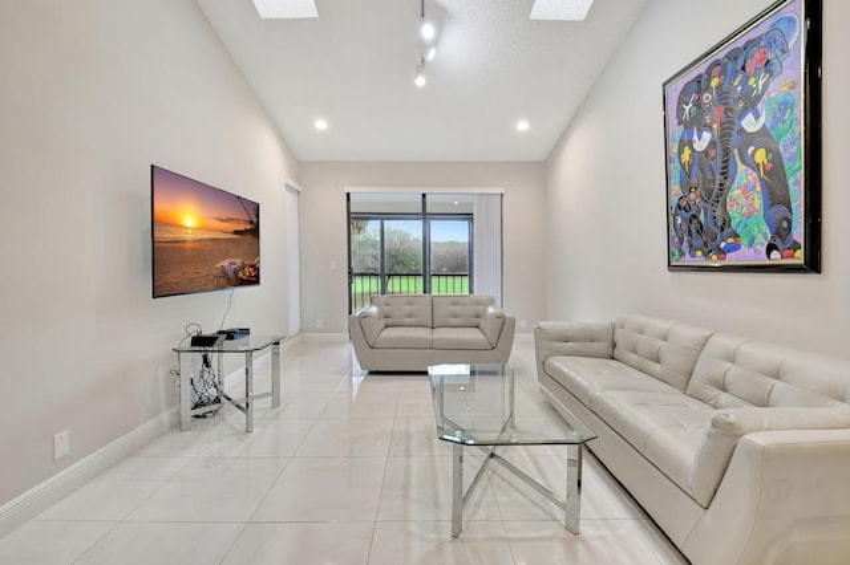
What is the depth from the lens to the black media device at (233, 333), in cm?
312.5
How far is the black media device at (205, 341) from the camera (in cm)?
274.8
